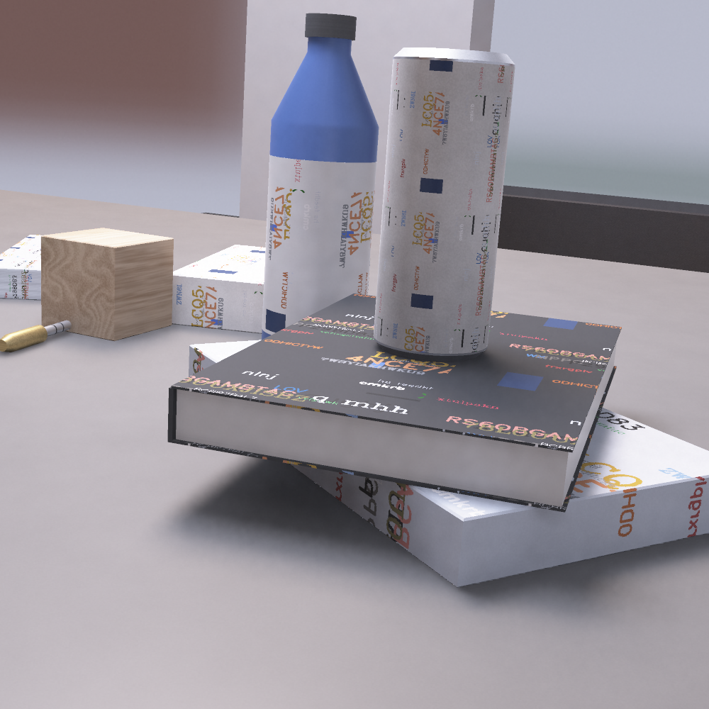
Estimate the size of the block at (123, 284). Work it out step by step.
Physical size ≈ 8.5 cm
Endpoints: (41, 284), (172, 284)
Size in the image = 172 - 41 = 131 px
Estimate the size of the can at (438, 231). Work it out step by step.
Physical size ≈ 13.3 cm
Endpoints: (427, 361), (455, 49)
Size in the image = √((455 - 427)² + (361 - 49)²) = 313 px
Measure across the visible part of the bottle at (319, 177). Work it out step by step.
Physical size ≈ 6.4 cm
Endpoints: (269, 175), (375, 180)
Size in the image = √((375 - 269)² + (180 - 175)²) = 106 px
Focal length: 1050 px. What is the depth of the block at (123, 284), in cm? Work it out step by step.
Distance = focal length × physical size / size in the image = 1050 × 8.5 / 131 = 68.1 cm
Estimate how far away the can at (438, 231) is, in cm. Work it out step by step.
Distance = focal length × physical size / size in the image = 1050 × 13.3 / 313 = 44.6 cm
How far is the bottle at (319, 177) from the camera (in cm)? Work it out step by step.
Distance = focal length × physical size / size in the image = 1050 × 6.4 / 106 = 63.4 cm
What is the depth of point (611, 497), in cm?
38.9
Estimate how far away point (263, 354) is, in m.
0.461
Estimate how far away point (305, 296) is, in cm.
62.9
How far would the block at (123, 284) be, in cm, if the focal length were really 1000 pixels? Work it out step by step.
Distance = focal length × physical size / size in the image = 1000 × 8.5 / 131 = 64.9 cm
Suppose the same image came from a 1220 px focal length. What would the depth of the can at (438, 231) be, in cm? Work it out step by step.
Distance = focal length × physical size / size in the image = 1220 × 13.3 / 313 = 51.8 cm
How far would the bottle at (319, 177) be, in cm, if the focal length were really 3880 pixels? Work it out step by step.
Distance = focal length × physical size / size in the image = 3880 × 6.4 / 106 = 234.3 cm
